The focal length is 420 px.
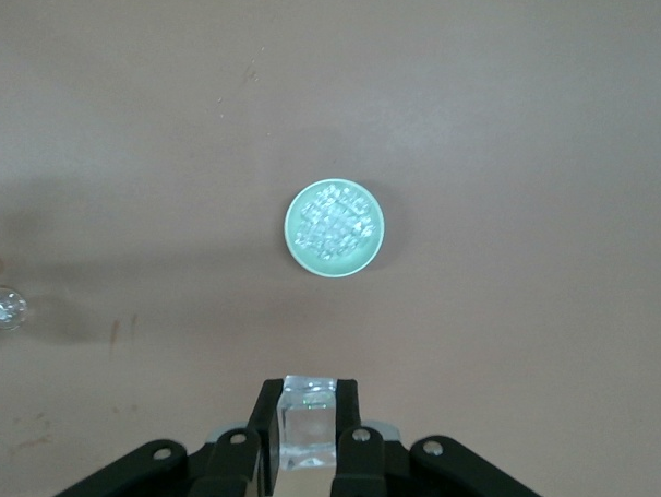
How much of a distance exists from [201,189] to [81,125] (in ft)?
0.643

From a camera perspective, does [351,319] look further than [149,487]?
Yes

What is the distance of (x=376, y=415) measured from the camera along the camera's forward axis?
0.673 metres

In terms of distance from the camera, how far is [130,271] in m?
0.650

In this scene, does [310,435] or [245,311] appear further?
[245,311]

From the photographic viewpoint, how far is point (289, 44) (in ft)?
1.917

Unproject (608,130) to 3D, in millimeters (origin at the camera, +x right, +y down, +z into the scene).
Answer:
(392, -166, 584)

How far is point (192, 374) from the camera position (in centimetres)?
67.4

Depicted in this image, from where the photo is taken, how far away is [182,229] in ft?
2.085

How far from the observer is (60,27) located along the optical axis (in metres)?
0.594

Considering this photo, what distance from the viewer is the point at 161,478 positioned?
103 millimetres

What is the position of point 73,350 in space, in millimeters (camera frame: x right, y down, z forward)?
(-411, 162, 676)

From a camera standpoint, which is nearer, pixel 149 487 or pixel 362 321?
pixel 149 487

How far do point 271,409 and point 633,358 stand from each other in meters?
0.710

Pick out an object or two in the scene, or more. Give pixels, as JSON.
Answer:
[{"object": "clear ice cube", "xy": [308, 424]}]

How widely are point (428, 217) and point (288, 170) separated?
215 millimetres

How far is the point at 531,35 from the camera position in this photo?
0.568m

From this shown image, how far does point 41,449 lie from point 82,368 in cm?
16.8
